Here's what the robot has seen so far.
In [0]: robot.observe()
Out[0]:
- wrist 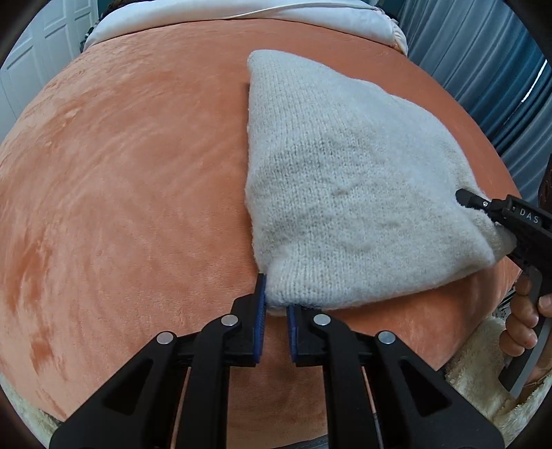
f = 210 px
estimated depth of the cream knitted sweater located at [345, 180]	0.117 m
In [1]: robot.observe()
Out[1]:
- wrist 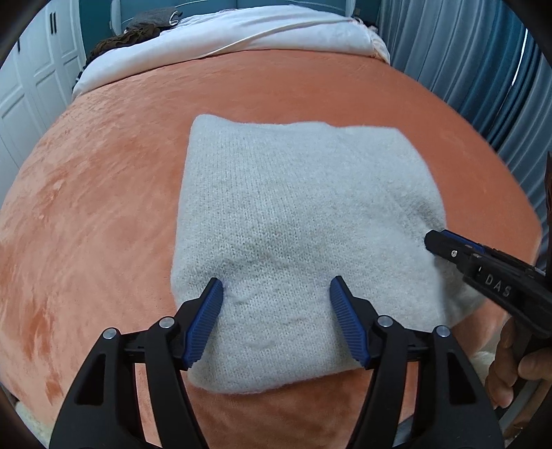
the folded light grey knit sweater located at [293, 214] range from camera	0.140 m
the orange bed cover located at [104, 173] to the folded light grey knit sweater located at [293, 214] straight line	0.307 m
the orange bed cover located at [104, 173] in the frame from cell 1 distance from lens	0.244 m
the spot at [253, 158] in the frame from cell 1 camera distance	0.166 m
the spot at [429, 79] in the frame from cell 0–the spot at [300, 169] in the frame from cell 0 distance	1.151 m
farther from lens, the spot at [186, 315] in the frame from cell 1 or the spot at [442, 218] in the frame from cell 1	the spot at [442, 218] in the frame from cell 1
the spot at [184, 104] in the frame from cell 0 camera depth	0.210 m
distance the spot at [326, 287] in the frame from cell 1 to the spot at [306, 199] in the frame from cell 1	0.062 m
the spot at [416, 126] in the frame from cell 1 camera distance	0.402 m
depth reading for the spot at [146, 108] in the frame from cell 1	0.355 m
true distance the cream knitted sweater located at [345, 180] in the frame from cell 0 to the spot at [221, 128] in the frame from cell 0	0.147 m
